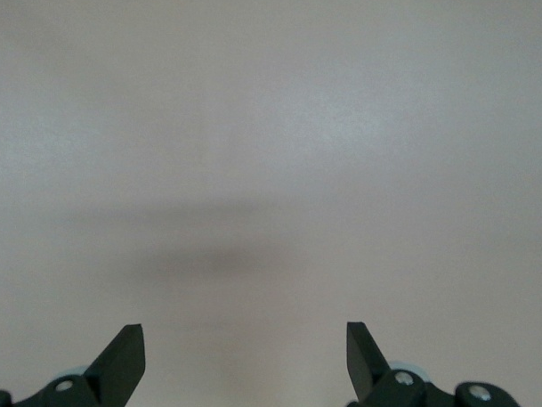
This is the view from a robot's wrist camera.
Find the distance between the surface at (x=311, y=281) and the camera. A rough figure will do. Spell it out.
sixty centimetres
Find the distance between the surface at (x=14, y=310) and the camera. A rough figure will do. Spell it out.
sixty-three centimetres
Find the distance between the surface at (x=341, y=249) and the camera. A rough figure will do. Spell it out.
fifty-nine centimetres
